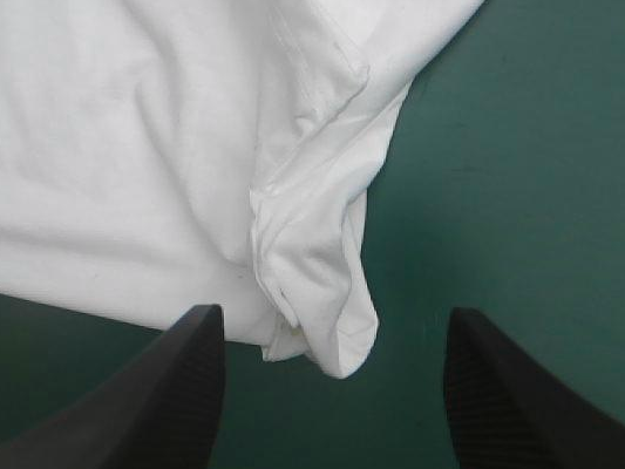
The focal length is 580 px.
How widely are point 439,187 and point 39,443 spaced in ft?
0.75

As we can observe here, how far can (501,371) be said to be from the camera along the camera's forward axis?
9.3 centimetres

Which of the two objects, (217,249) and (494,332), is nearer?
(494,332)

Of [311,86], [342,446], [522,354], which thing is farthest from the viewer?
[342,446]

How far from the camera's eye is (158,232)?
0.939 ft

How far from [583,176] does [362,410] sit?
15.2 centimetres

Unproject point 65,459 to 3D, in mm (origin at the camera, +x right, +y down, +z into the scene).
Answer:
(-28, 26, 70)

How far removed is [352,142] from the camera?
26.6 centimetres

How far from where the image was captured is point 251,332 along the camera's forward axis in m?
0.28

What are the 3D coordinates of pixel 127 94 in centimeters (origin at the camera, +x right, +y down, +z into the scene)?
(-9.2, -7.0, 28.7)

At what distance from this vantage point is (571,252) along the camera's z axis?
0.27 m

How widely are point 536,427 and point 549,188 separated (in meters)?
0.21

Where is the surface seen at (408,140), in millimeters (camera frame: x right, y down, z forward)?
(46, -46, 276)

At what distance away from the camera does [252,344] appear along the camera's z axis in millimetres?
283

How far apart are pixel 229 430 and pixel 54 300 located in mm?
108

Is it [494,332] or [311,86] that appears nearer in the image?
[494,332]

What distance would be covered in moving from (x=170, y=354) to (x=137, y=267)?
0.658 ft

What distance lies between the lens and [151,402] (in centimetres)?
8.4

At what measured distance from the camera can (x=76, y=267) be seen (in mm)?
293

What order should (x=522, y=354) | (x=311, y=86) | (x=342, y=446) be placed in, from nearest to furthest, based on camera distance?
(x=522, y=354) < (x=311, y=86) < (x=342, y=446)

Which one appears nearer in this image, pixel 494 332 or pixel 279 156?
pixel 494 332

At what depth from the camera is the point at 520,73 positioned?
26.8 centimetres
